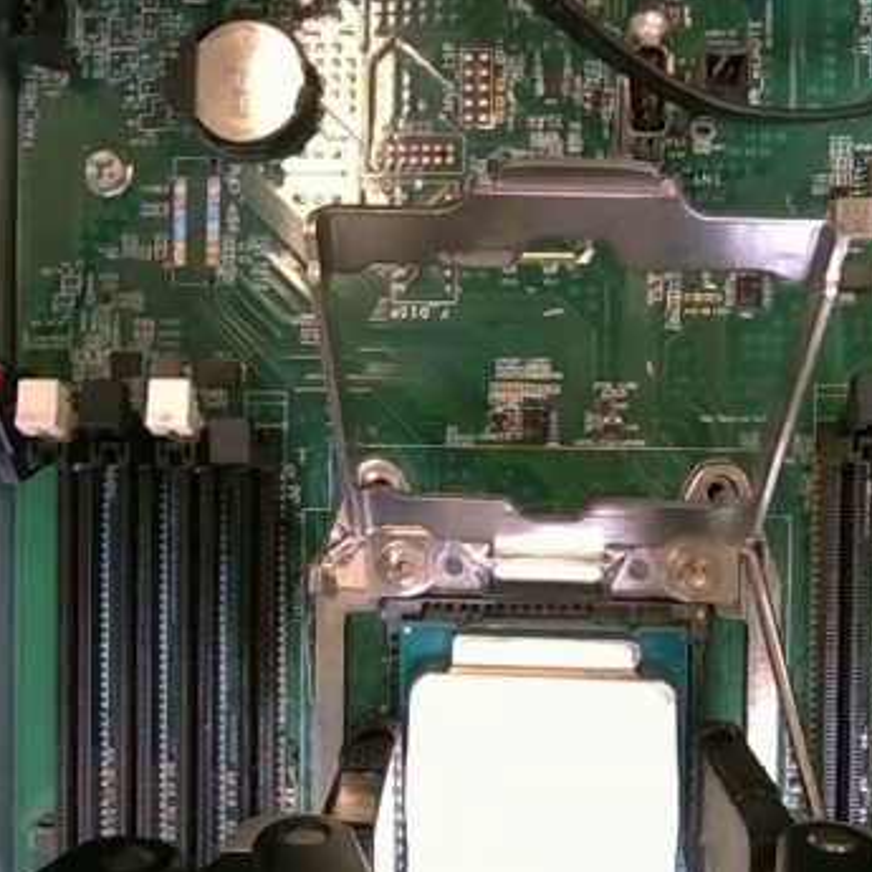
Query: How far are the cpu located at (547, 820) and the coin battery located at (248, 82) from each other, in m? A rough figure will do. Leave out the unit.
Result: 0.13
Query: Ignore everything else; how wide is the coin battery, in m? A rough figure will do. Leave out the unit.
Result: 0.02
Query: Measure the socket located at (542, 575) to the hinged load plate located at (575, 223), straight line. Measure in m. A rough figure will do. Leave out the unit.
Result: 0.06
